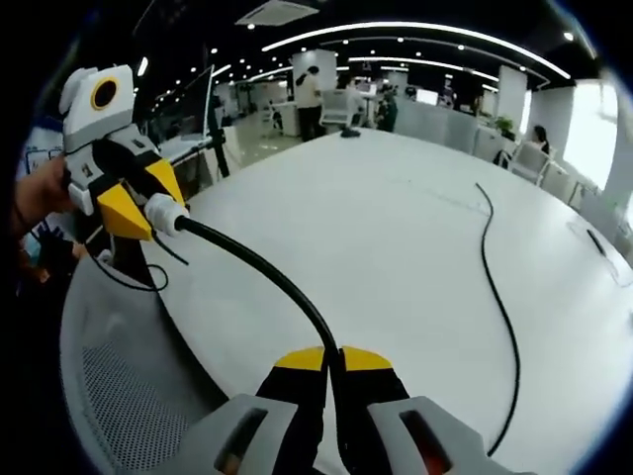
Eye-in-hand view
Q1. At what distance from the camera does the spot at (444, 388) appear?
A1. ~16.4 cm.

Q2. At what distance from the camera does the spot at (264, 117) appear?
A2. ~425.3 cm.

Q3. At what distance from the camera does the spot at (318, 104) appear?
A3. ~290.4 cm.

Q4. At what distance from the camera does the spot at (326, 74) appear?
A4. ~399.5 cm.

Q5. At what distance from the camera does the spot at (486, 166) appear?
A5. ~69.2 cm.

